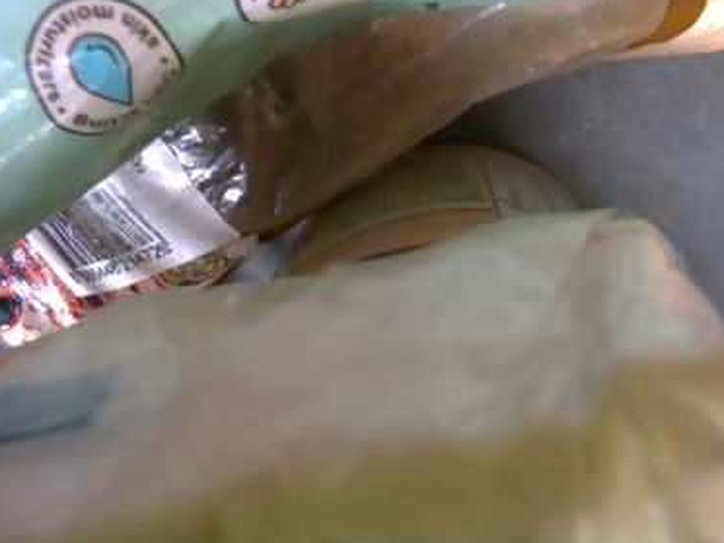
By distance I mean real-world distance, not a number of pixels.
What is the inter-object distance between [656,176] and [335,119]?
6.9 centimetres

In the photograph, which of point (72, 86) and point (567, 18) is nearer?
point (72, 86)

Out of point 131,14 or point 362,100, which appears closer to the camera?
point 131,14

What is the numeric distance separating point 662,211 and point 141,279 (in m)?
0.10

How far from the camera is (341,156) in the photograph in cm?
10.3

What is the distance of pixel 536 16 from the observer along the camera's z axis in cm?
8.8

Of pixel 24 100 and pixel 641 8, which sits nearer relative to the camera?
pixel 24 100

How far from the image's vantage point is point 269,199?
0.10 meters

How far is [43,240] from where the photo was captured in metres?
0.11

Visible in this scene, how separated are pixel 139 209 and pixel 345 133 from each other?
0.111 ft

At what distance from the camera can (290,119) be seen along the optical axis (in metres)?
0.10

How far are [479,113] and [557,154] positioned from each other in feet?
0.06

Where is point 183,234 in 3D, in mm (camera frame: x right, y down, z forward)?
(-28, -6, 103)

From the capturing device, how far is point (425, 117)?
9.9 centimetres

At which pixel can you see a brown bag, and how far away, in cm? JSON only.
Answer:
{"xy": [431, 72], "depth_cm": 9.6}

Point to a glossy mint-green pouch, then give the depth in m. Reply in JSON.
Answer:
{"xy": [158, 14], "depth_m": 0.054}

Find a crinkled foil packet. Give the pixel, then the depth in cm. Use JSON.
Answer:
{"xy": [119, 230], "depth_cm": 10.4}

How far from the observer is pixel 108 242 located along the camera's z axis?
107 mm

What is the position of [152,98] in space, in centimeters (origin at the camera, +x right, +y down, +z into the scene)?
(-1.8, -1.5, 5.8)

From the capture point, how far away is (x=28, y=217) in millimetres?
64
